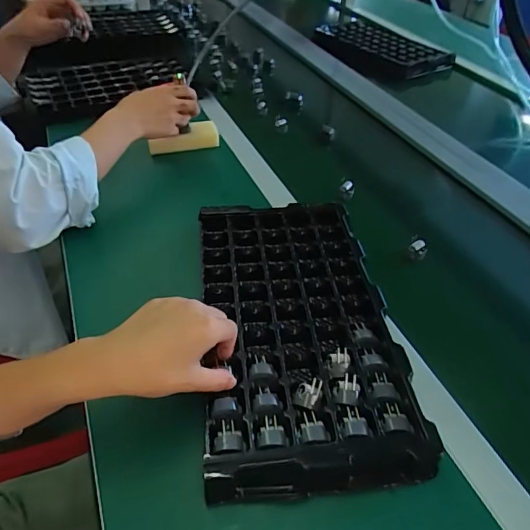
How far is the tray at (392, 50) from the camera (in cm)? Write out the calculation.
Opposite edges: (320, 25), (441, 72)
Real size ≈ 34.5 cm
Apparent size = sqrt((441 - 320)^2 + (72 - 25)^2) = 130 px
Focal length ≈ 440 px
Distance from the camera = focal length * real size / apparent size = 440 * 34.5 / 130 = 116.8 cm
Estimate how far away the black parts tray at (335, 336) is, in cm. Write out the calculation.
Opposite edges: (320, 205), (320, 494)
Real size ≈ 32.2 cm
Apparent size = 494 - 205 = 289 px
Distance from the camera = focal length * real size / apparent size = 440 * 32.2 / 289 = 49.0 cm
